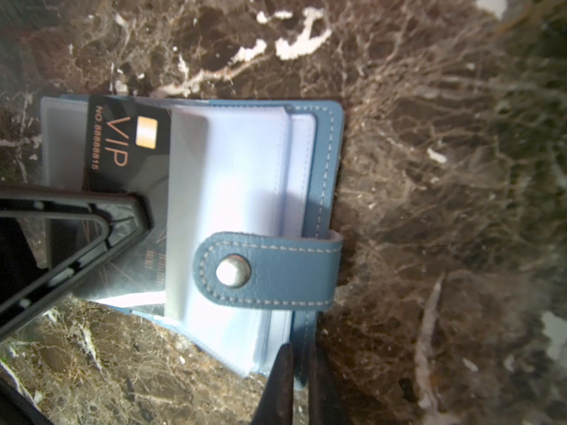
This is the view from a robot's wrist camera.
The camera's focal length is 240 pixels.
Measure the gap from the fingertips to the black VIP card at x=128, y=128. Use cm. A rough figure will do.
=> 11
